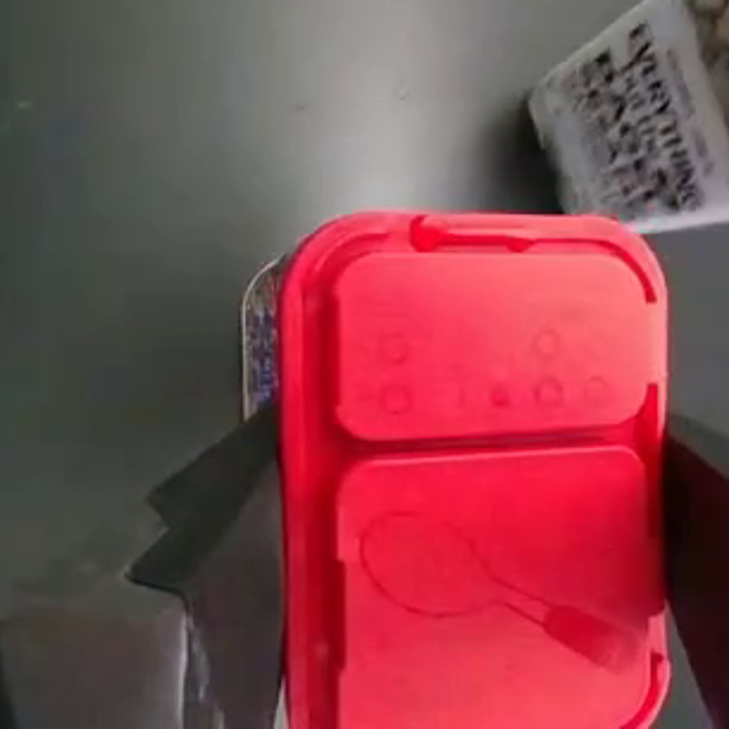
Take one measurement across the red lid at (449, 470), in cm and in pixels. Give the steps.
True size ≈ 4.4 cm
Opposite edges: (285, 471), (661, 469)
Apparent size = sqrt((661 - 285)^2 + (471 - 469)^2) = 376 px
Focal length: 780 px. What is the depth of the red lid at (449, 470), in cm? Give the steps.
Depth = focal length * true size / apparent size = 780 * 4.4 / 376 = 9.1 cm
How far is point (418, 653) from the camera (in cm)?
8.3
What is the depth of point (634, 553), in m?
0.088
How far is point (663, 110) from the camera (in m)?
0.145
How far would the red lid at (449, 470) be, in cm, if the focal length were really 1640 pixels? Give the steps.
Depth = focal length * true size / apparent size = 1640 * 4.4 / 376 = 19.2 cm
